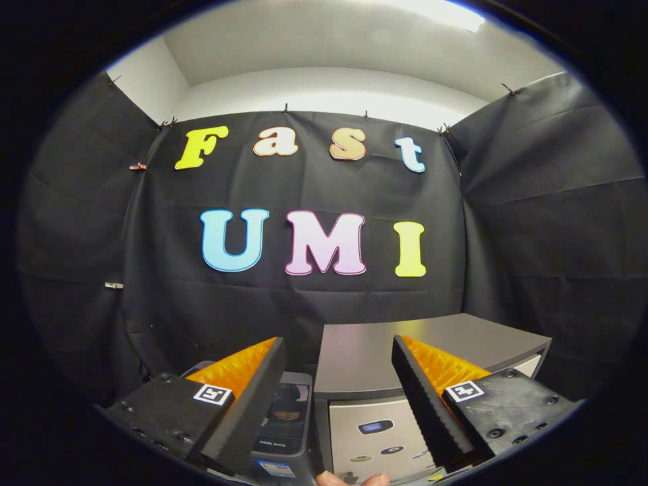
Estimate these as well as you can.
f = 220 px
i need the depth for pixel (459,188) about 100.5cm
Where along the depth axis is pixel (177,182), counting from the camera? about 85.5cm
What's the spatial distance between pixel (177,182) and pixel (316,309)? about 91.9cm
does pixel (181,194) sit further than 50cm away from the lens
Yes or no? yes
